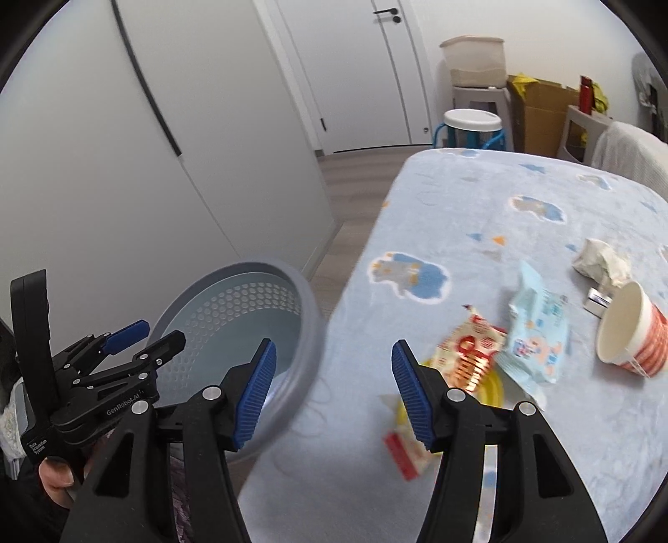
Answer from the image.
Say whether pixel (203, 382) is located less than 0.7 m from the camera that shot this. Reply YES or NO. YES.
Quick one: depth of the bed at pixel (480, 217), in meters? Approximately 0.283 m.
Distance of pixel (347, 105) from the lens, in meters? Approximately 1.513 m.
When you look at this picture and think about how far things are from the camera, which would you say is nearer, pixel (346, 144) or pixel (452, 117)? Pixel (452, 117).
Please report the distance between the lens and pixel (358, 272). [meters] Approximately 0.280 m.
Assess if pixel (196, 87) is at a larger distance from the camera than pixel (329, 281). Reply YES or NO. NO.
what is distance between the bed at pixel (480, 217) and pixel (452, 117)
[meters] Approximately 0.855 m.
